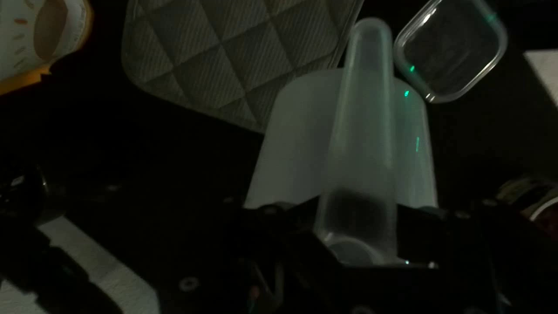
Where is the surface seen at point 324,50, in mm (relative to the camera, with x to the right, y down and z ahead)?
(43, -107, 316)

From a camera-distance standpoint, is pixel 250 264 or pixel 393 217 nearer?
pixel 250 264

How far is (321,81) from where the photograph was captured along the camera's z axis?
0.20m

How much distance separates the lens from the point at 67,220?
1.235ft

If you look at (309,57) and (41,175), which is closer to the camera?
(41,175)

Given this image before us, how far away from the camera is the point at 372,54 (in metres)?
0.19

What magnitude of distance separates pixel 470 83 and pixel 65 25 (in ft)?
1.25

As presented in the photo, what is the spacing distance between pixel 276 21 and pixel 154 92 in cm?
14.2

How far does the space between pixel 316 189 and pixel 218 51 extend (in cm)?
20.5

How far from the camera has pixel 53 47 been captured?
0.28m

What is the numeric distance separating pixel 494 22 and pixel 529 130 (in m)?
0.14

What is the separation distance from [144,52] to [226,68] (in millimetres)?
82

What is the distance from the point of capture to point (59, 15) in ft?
0.88

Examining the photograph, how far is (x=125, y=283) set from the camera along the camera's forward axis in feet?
1.26

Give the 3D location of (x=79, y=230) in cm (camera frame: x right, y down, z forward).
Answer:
(-24.0, 8.6, 38.2)

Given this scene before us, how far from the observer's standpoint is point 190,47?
0.31 metres

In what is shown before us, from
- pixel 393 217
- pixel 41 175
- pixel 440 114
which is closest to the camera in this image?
pixel 393 217

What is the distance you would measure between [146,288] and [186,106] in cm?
23.8

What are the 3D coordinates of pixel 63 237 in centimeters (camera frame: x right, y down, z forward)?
(-24.7, 9.0, 36.4)

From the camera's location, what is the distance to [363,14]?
315 millimetres

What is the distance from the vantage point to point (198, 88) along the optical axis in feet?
1.06

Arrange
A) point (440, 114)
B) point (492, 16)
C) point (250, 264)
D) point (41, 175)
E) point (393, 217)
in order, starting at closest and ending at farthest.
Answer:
point (250, 264) < point (393, 217) < point (41, 175) < point (492, 16) < point (440, 114)

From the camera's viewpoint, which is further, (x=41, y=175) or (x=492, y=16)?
(x=492, y=16)
